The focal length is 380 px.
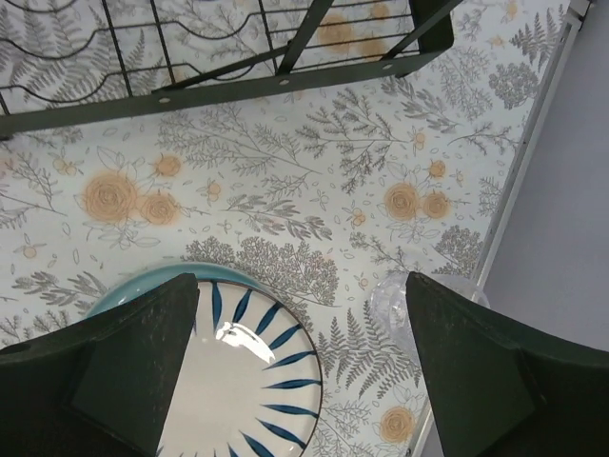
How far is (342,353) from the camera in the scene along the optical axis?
381 mm

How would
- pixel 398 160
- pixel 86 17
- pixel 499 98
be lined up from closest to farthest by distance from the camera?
pixel 86 17 → pixel 398 160 → pixel 499 98

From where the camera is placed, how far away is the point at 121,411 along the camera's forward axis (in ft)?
0.29

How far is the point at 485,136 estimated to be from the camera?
41.8 cm

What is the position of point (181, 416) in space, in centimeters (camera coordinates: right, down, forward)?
(-10.5, 15.7, 31.6)

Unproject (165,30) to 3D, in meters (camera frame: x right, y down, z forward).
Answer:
(-0.125, -0.180, 0.331)

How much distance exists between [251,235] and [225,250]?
2.9cm

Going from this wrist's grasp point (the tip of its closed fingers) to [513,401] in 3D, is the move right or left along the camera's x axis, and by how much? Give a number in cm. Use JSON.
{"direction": "right", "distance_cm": 4.2}

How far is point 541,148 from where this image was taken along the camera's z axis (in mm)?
460

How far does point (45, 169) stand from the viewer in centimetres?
31.0

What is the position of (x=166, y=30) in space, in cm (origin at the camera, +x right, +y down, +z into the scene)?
(-12.4, -18.0, 33.1)

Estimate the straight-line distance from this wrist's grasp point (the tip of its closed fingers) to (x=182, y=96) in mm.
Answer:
207

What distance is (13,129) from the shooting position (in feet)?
0.92

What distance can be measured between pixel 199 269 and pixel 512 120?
38.2 cm

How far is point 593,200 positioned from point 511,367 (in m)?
0.40

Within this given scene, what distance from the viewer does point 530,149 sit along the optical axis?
447mm

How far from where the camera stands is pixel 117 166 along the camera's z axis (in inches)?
12.75

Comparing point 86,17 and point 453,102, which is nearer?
point 86,17

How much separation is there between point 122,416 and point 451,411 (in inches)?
3.39

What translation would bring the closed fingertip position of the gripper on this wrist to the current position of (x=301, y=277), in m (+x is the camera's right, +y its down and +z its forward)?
(-0.002, 0.025, 0.219)

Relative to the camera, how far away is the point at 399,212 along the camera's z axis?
393 mm

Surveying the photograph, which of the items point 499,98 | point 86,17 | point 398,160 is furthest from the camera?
point 499,98

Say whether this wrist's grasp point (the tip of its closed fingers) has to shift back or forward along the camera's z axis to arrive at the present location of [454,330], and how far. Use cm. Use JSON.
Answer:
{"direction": "back", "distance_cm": 4.8}

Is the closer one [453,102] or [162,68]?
[162,68]

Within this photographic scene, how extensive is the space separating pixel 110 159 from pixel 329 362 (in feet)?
0.92

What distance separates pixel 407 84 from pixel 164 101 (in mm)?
247
